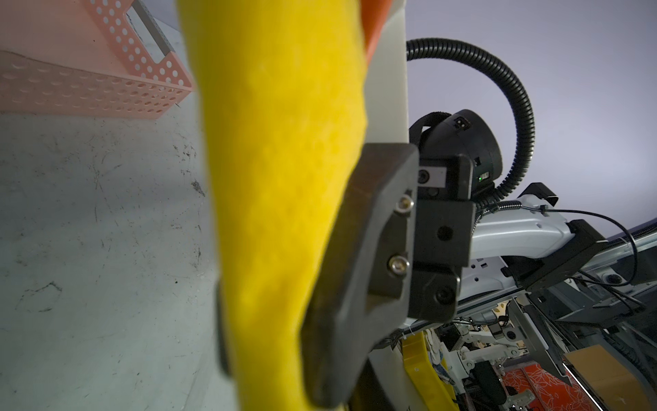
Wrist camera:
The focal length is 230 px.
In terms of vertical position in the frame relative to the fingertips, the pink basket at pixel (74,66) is further up.
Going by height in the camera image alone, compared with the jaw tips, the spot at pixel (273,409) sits lower.
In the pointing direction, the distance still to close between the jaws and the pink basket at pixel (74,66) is 18.0 cm.
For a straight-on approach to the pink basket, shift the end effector 22.3 cm left and 9.7 cm up.
